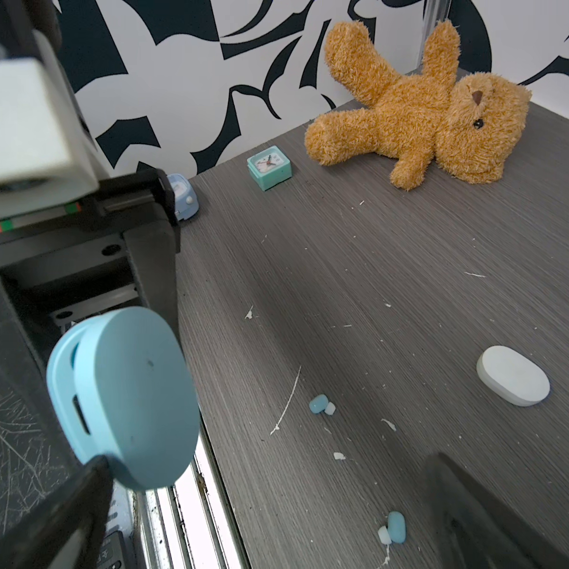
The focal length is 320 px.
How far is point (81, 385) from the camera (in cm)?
8.7
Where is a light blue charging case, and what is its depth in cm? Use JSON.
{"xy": [118, 364], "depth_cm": 9.4}
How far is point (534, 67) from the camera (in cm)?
57.2
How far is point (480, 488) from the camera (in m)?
0.080
